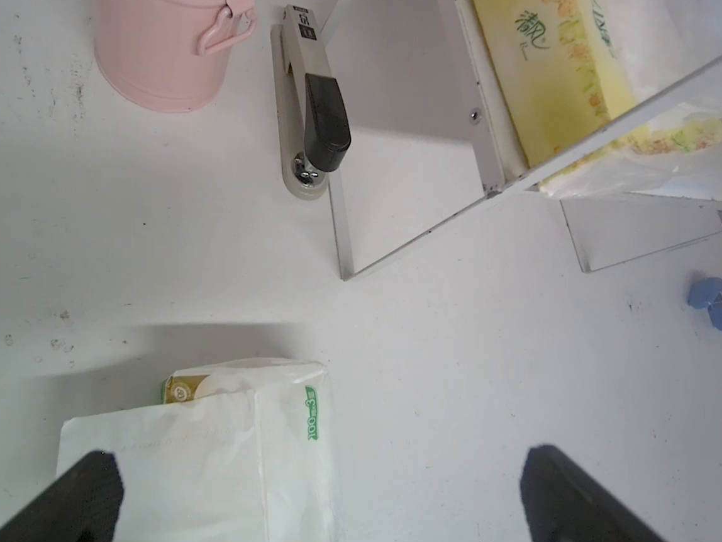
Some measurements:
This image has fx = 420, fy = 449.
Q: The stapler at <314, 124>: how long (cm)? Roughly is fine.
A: around 15 cm
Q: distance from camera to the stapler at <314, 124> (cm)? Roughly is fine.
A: around 29 cm
